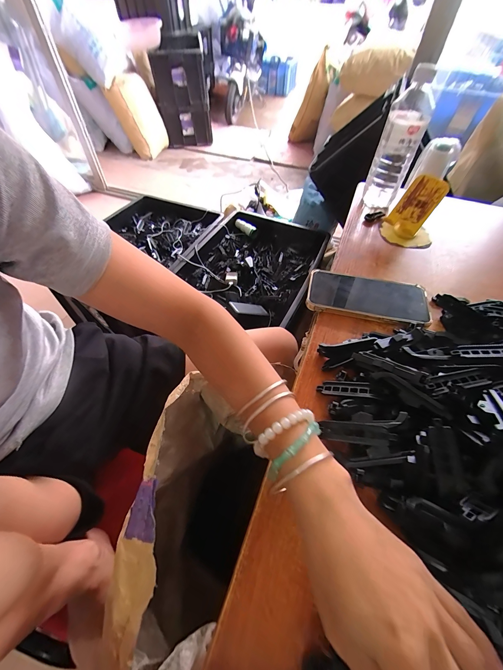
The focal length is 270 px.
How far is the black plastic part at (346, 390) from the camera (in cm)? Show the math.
Edges: (316, 388), (371, 390)
Actual size across the line of sight: about 6.1 cm
Size in pixels = sqrt((371 - 316)^2 + (390 - 388)^2) = 55 px
Depth = focal length * actual size / size in pixels = 270 * 6.1 / 55 = 29.9 cm
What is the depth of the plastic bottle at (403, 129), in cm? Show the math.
Edges: (431, 64), (369, 213)
Actual size across the line of sight: about 29.4 cm
Size in pixels = sqrt((431 - 369)^2 + (213 - 64)^2) = 161 px
Depth = focal length * actual size / size in pixels = 270 * 29.4 / 161 = 49.3 cm
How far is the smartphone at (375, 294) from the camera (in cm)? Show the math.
Edges: (308, 288), (428, 308)
Actual size across the line of sight: about 17.7 cm
Size in pixels = sqrt((428 - 308)^2 + (308 - 288)^2) = 122 px
Depth = focal length * actual size / size in pixels = 270 * 17.7 / 122 = 39.2 cm
